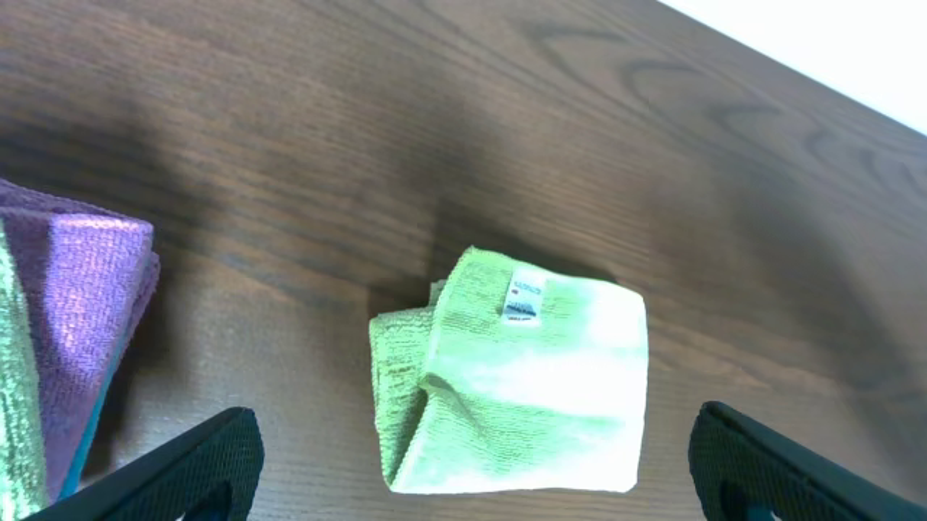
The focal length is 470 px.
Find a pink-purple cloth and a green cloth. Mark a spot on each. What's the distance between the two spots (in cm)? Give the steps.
Pink-purple cloth: at (84, 258), depth ~ 16.1 cm
Green cloth: at (510, 398), depth ~ 25.2 cm
Offset in the image plane ~ 17.3 cm
Depth offset = 25.2 - 16.1 = 9.1 cm
Distance = sqrt(offset in the image plane**2 + depth offset**2) = sqrt(17.3**2 + 9.1**2) = 19.5 cm
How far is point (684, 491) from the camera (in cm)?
32.5
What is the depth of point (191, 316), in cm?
24.0
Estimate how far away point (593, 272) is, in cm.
33.9
